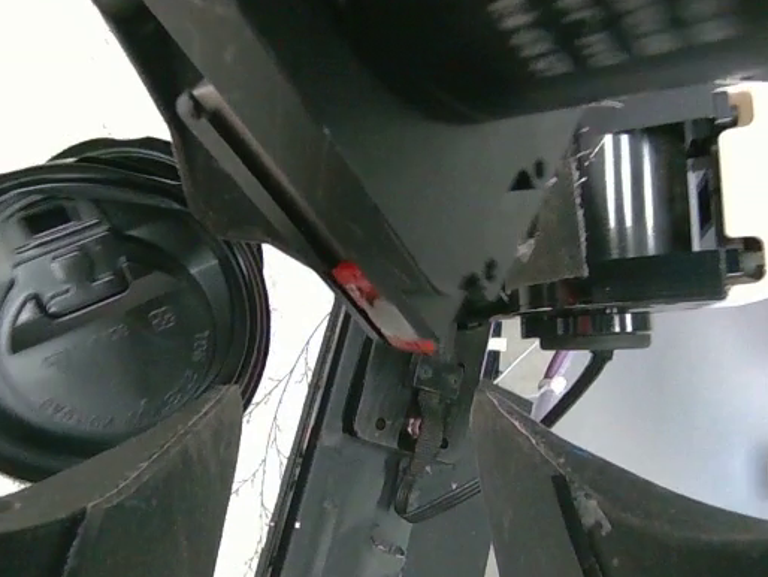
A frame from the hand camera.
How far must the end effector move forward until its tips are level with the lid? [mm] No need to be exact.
27 millimetres

